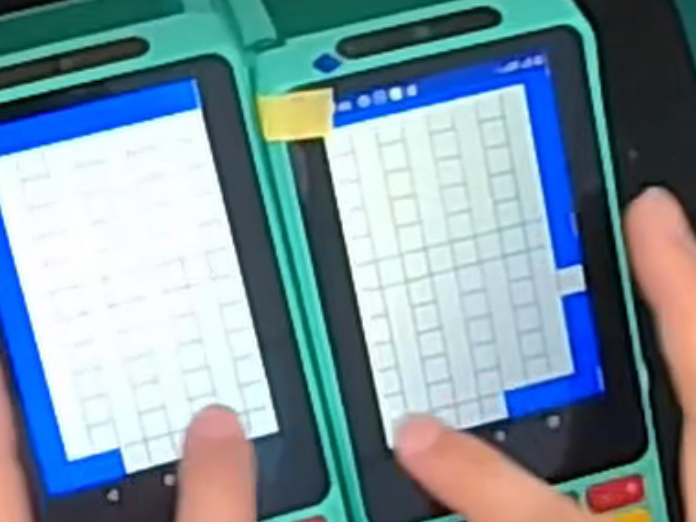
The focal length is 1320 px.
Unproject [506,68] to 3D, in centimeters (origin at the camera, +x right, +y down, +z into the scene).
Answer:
(3.4, -4.2, 29.4)

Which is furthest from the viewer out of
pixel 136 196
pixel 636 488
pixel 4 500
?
pixel 636 488

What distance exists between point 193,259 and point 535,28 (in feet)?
0.293

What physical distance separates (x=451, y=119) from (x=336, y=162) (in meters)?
0.027

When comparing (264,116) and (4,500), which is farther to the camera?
(264,116)

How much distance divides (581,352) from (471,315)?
0.028 metres

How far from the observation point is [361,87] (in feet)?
0.940

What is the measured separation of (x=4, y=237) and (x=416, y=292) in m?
0.090

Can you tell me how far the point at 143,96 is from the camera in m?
0.279

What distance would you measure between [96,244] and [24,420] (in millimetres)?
40

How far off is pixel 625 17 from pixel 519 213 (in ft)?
0.278

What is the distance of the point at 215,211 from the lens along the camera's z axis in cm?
28.5

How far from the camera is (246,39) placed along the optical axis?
0.293m

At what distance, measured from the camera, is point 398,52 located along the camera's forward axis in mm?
289

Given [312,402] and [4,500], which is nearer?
[4,500]

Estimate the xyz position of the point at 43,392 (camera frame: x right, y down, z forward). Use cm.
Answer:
(-6.5, 2.8, 27.8)

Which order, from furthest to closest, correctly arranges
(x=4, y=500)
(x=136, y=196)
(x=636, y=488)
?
(x=636, y=488)
(x=136, y=196)
(x=4, y=500)

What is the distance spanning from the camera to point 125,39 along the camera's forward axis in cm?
28.0

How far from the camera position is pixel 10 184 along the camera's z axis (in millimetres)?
272

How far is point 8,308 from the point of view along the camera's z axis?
0.899 ft

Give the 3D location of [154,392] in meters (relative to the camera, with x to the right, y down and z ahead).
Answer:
(-0.042, 0.029, 0.284)

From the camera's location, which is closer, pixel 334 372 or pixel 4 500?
pixel 4 500

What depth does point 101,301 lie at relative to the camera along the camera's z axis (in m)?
0.280
